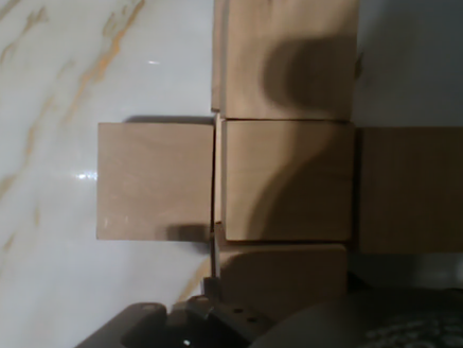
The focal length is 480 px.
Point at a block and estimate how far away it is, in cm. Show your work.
Position in the image: (419, 192)
Edges: (420, 127), (420, 253)
Apparent size = 253 − 127 = 126 px
Real size ≈ 5.0 cm
Distance = focal length × real size ÷ apparent size = 480 × 5.0 ÷ 126 = 19.0 cm
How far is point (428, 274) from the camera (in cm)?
30.1
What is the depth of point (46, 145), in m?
0.295
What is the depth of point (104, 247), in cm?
30.1
